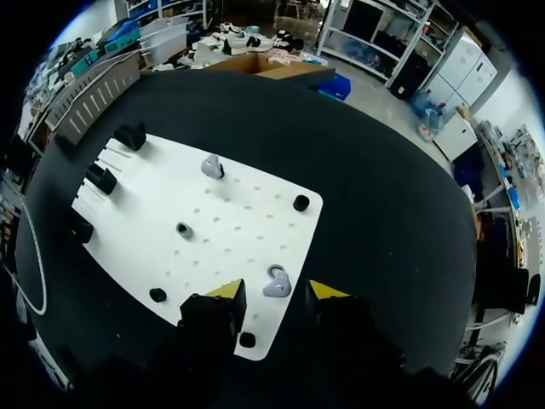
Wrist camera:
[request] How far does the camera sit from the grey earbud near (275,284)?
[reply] roughly 4 in
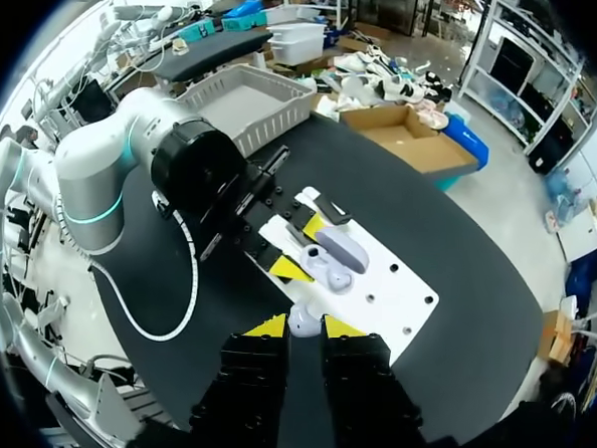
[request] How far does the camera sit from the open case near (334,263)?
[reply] roughly 6 in
